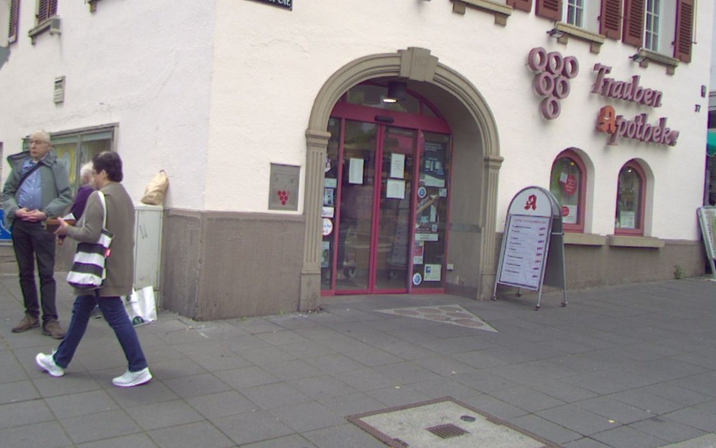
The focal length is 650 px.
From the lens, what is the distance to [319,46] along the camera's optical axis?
23.4 ft

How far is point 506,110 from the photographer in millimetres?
9001

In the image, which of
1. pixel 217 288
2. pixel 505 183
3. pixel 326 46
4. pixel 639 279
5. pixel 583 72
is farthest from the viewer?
pixel 639 279

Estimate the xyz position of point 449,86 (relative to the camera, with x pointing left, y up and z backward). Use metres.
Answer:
(-1.13, 1.66, -8.32)

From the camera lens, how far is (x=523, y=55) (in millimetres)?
9114

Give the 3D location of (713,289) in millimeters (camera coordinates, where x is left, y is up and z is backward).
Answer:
(-5025, -892, -10179)

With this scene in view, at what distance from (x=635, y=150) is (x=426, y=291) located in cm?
440

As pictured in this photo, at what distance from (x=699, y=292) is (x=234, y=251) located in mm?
6865

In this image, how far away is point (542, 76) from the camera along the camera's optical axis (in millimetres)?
9153

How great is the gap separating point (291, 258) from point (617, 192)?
19.4 feet

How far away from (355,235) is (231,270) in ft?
13.7

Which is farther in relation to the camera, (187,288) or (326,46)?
(326,46)

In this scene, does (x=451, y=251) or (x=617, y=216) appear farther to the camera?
(x=617, y=216)

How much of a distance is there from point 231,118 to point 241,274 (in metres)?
1.53

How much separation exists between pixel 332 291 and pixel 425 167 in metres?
2.19

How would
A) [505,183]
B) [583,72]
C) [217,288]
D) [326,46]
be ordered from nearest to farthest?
[217,288], [326,46], [505,183], [583,72]

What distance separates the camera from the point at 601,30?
9906 mm

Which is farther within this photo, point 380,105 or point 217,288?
point 380,105

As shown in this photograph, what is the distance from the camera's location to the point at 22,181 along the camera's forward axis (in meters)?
5.63

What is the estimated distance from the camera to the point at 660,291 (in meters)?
9.74

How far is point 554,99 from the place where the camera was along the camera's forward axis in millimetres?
9482

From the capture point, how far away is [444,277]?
9220 millimetres

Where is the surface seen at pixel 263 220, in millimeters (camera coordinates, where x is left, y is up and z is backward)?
(982, 33, -6686)
